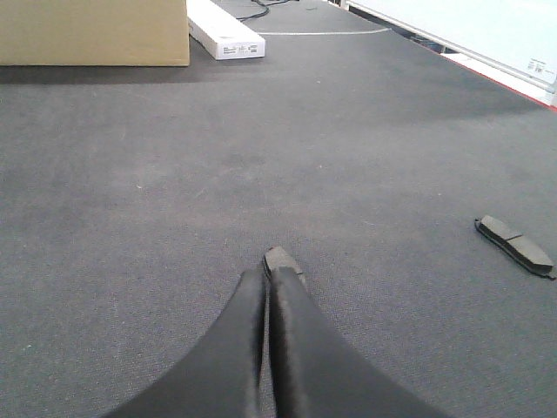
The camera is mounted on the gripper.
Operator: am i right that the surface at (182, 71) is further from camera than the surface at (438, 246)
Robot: Yes.
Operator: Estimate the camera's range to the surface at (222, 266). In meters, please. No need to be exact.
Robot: Looking through the camera, the surface at (222, 266) is about 0.47 metres away.
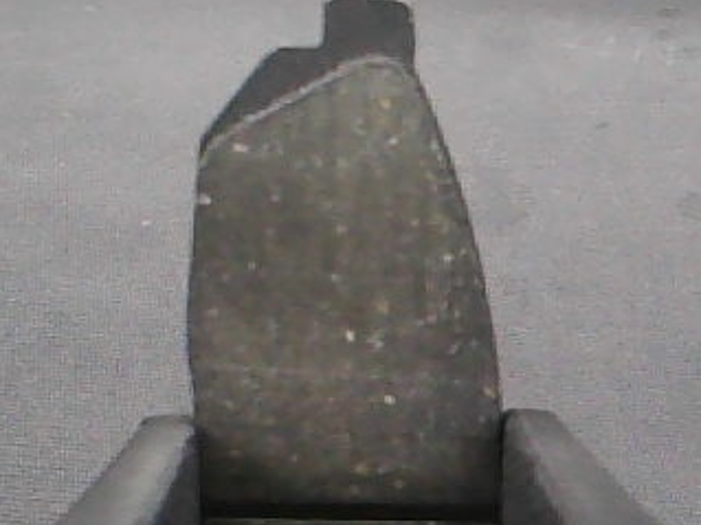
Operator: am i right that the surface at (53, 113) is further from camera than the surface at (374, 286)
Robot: Yes.
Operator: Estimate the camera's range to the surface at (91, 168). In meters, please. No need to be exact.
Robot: Looking through the camera, the surface at (91, 168) is about 0.57 metres away.
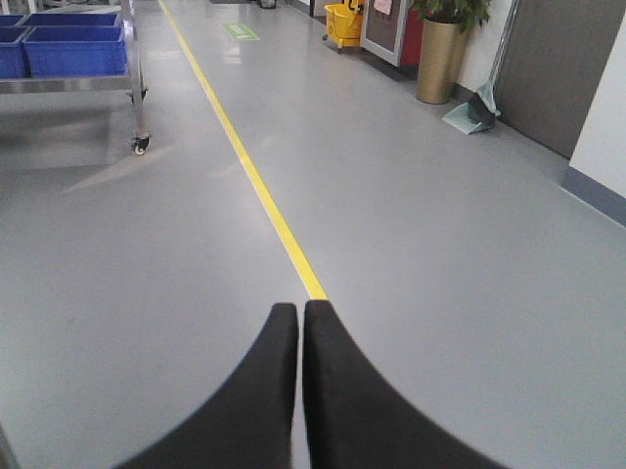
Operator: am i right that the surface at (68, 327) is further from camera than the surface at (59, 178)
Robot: No.
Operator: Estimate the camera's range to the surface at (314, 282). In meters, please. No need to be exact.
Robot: Looking through the camera, the surface at (314, 282) is about 1.65 metres away.
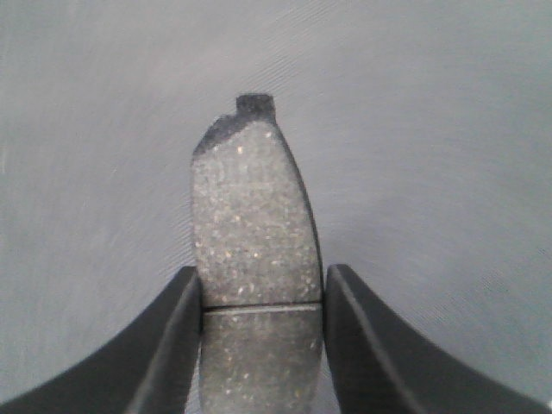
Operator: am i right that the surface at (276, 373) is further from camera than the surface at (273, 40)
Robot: No.
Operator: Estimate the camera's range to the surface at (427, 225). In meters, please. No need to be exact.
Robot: Looking through the camera, the surface at (427, 225) is about 0.27 metres away.
